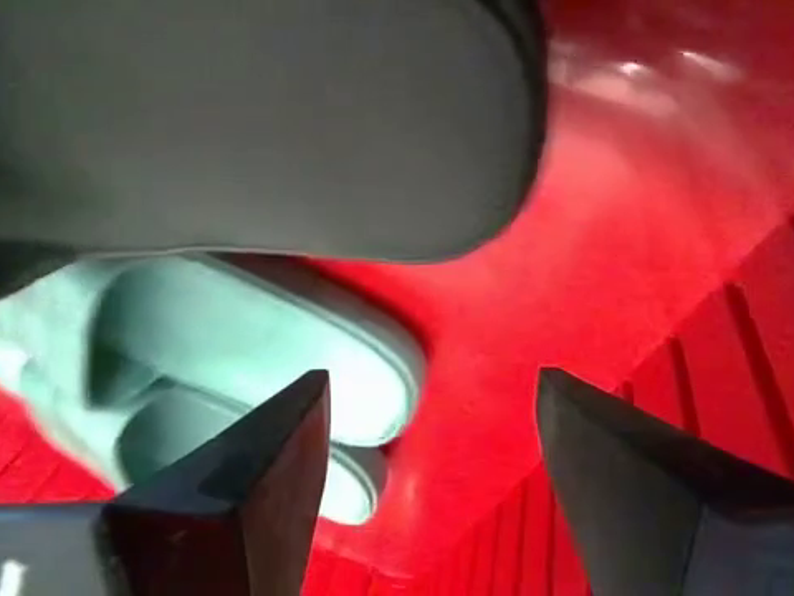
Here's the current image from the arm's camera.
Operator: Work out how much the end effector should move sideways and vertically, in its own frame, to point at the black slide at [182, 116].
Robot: To line the gripper up with the black slide at [182, 116] in its own frame, it should move 6.0 cm to the left and 5.2 cm up.
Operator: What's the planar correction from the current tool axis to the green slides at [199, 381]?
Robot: The gripper should go 11.2 cm to the left and 8.3 cm down.
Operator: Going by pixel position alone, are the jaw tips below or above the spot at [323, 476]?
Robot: In the camera image, the jaw tips are above the spot at [323, 476].
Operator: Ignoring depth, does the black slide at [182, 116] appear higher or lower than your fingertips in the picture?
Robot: The black slide at [182, 116] is higher in the picture.
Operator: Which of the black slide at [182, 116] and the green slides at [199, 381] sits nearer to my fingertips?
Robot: Closer one's the black slide.
